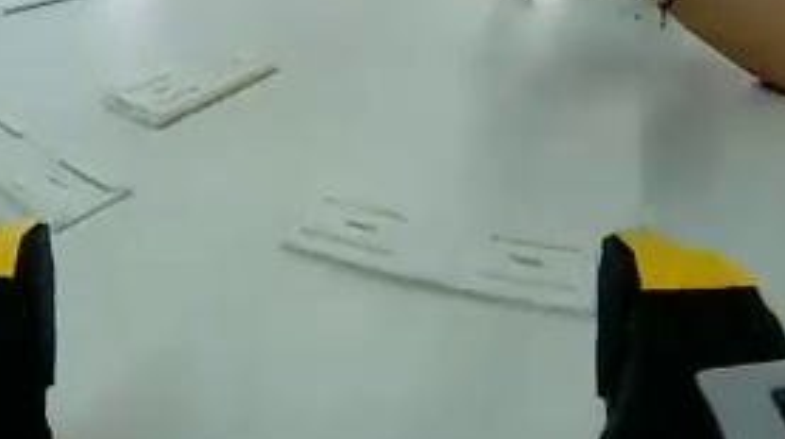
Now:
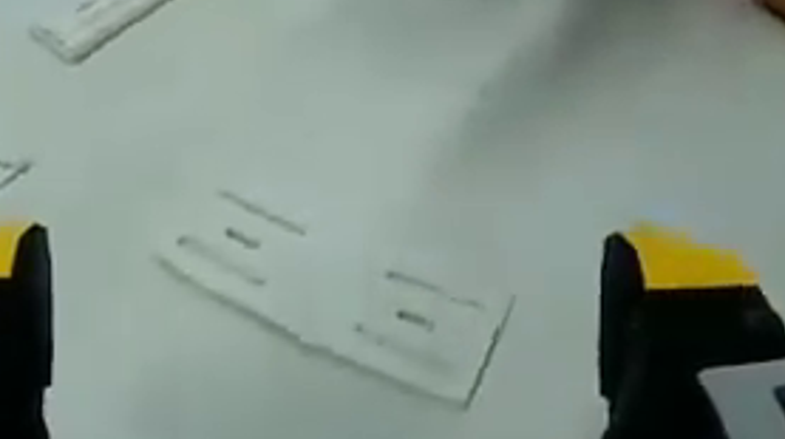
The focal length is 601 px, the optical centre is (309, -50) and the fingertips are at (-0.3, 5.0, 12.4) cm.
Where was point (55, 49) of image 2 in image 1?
[137, 117]
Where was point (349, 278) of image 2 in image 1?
[461, 243]
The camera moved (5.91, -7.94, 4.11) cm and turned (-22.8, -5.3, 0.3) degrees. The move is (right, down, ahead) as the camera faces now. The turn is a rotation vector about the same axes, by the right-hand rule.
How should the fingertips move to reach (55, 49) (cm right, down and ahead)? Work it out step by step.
Same point in image 1: (137, 117)
Lens distortion: noticeable, but triangulation still works here
Without the rotation = (137, 117) rotated by (22.8, 5.3, -0.3) degrees = (201, -127)
Disparity in y = -127 − 49 = -176 px
Pixels from centre = -127 − (-50) = -77 px
Depth = (focal length × move down − pixels from centre × move ahead) / disparity = (601 × (-7.94) − (-77) × 4.11) / (-176) = (-4771.94 − (-316.47)) / (-176) = -4455.47 / (-176) = 25.3 cm
Right of the camera ≈ -11.5 cm
Down from the camera ≈ 4.5 cm
From the fingertips = (right, down, depth) − fingertips = (-11.5, 4.5, 25.3) − (-0.3, 5.0, 12.4) = (-11.2, -0.5, 12.9) cm
Between the fingers? no
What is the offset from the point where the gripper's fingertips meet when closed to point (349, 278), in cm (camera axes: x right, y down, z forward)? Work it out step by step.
Same point in image 1: (461, 243)
Lens distortion: noticeable, but triangulation still works here
Without the rotation = (461, 243) rotated by (22.8, 5.3, -0.3) degrees = (504, -14)
Disparity in y = -14 − 278 = -292 px
Pixels from centre = -14 − (-50) = 36 px
Depth = (focal length × move down − pixels from centre × move ahead) / disparity = (601 × (-7.94) − 36 × 4.11) / (-292) = (-4771.94 − 147.96) / (-292) = -4919.9 / (-292) = 16.8 cm
Right of the camera ≈ 1.3 cm
Down from the camera ≈ 10.3 cm
From the fingertips = (right, down, depth) − fingertips = (1.3, 10.3, 16.8) − (-0.3, 5.0, 12.4) = (1.6, 5.3, 4.4) cm
Between the fingers? no
